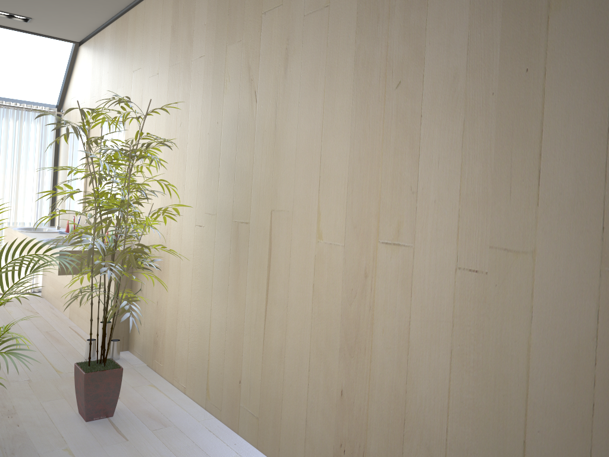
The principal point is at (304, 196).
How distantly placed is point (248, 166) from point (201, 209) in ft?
1.84

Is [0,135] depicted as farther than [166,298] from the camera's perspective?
Yes

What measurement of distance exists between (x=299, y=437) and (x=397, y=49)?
5.54 feet

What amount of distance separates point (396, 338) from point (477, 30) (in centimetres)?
109

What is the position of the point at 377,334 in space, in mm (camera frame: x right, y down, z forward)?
(276, 517, 1977)

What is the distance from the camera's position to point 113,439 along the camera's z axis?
258 cm

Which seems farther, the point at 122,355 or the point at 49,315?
the point at 49,315

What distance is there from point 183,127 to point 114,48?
1.74 meters

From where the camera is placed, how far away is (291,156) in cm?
247

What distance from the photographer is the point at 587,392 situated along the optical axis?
1.38m

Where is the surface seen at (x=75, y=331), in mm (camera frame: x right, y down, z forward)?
(-1944, 1146, 4475)

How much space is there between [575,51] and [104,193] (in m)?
2.27

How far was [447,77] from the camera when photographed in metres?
1.78

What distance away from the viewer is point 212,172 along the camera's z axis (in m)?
3.08

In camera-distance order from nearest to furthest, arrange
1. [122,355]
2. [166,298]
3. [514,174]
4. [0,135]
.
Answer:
[514,174]
[166,298]
[122,355]
[0,135]

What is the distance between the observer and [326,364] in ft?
7.22

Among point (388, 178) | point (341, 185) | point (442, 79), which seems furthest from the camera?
point (341, 185)

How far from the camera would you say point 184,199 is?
3.37 m

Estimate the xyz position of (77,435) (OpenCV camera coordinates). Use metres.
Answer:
(-1.13, 1.18, 2.61)

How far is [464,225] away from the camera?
1.70m

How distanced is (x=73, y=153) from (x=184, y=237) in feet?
9.15

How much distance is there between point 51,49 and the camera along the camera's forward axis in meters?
14.9

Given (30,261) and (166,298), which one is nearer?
(30,261)
